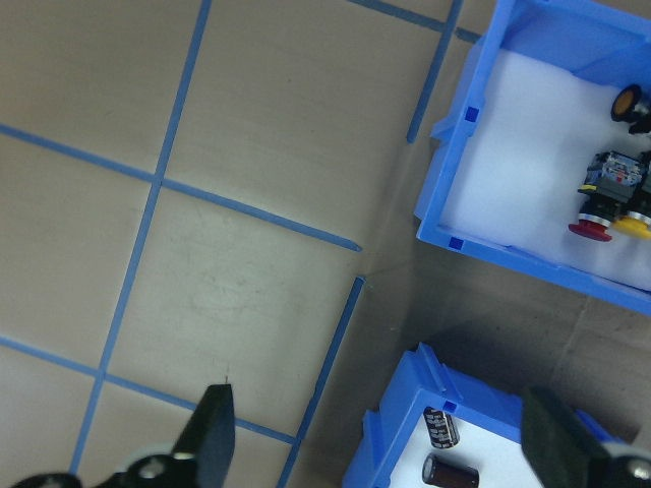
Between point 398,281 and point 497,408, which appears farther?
point 398,281

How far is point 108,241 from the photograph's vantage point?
51.2 centimetres

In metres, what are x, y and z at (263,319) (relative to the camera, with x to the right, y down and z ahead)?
(-0.072, 0.083, 0.516)

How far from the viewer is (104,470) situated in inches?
21.72

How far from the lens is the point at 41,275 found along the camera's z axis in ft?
1.711

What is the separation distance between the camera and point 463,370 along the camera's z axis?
51.3 centimetres

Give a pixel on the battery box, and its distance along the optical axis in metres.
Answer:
[392, 438], 0.408 metres

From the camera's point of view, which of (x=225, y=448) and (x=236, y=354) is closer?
(x=225, y=448)

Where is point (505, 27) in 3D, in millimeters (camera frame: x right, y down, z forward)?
(128, -159, 344)

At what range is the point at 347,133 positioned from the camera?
1.592ft

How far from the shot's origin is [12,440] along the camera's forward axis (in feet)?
1.809

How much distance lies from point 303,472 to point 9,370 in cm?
35.7

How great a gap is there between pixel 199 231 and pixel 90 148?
0.145 m

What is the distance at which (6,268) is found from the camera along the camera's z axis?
52.2 cm

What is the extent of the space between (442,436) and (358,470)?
9.3cm

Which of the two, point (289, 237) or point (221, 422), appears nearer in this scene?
point (221, 422)

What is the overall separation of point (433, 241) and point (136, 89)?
13.60 inches

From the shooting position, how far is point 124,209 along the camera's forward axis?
0.507 m
